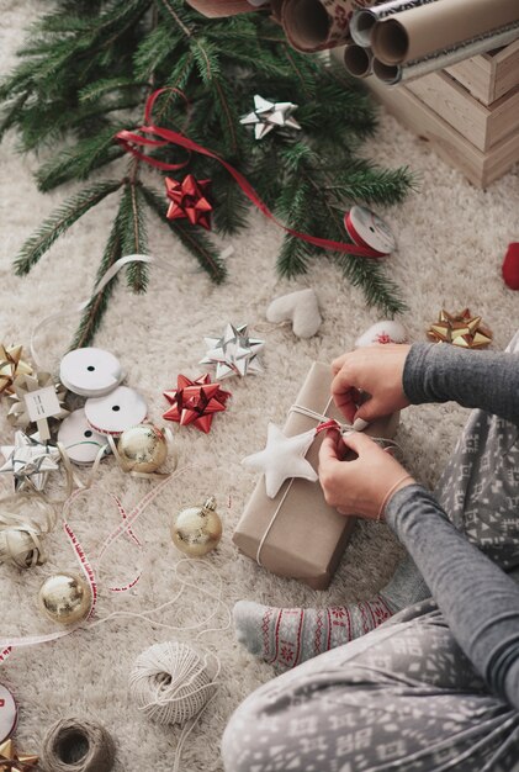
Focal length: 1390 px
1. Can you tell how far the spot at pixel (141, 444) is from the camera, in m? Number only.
1.73
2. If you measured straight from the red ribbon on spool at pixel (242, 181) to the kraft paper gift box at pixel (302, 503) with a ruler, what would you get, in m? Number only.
0.48
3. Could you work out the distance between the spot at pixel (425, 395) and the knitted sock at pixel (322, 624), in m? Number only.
0.30
